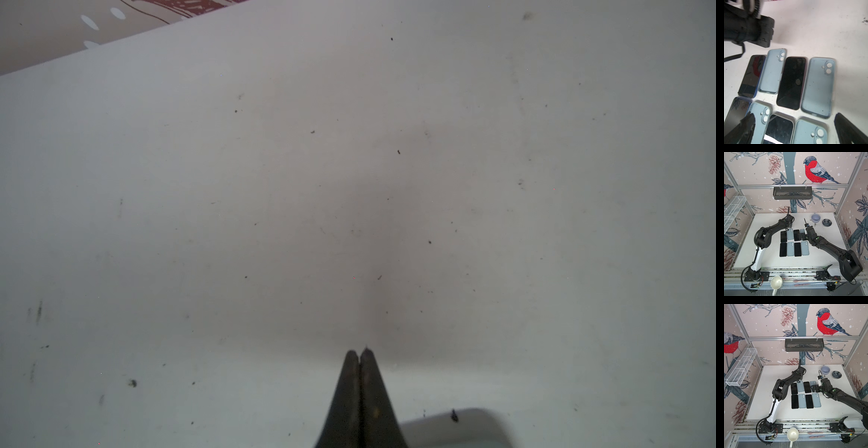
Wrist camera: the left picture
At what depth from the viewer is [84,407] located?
0.157 meters

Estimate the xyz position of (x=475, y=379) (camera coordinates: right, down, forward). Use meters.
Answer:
(0.056, 0.071, 0.120)

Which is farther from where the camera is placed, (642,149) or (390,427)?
(642,149)

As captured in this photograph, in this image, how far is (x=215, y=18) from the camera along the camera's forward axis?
0.206 m

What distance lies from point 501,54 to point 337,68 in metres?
0.102

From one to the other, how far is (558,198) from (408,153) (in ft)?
0.262

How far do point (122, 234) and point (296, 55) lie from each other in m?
0.172

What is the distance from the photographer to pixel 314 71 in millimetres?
175

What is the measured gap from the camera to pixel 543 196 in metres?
0.130

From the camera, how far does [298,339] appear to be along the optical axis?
0.140m

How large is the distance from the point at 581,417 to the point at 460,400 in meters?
0.050

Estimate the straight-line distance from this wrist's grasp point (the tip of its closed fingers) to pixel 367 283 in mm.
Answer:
48

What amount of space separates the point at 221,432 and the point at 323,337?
0.244 feet

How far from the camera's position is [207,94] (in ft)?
0.625

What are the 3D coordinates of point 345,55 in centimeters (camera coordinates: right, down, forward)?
(-0.8, -10.4, 17.3)

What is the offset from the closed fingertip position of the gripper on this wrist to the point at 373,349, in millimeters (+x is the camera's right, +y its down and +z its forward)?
(10, 13, 37)

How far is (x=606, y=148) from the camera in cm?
12.9

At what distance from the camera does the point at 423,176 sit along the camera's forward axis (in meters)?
0.145

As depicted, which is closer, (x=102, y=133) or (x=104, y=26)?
(x=102, y=133)

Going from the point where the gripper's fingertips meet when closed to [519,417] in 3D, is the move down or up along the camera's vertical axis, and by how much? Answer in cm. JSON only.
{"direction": "down", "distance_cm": 3.3}

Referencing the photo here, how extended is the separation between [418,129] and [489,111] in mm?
41

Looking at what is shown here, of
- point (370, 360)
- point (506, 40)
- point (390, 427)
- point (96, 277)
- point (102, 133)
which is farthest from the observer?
point (102, 133)

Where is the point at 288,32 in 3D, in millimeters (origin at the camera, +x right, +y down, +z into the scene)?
(-50, -129, 187)

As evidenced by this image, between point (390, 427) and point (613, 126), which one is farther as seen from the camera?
point (613, 126)

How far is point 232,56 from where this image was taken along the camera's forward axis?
193 mm

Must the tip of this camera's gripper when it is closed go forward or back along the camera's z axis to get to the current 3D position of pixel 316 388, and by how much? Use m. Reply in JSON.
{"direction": "forward", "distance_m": 0.039}

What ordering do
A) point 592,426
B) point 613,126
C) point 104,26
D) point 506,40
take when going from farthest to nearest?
point 104,26 > point 506,40 > point 613,126 > point 592,426
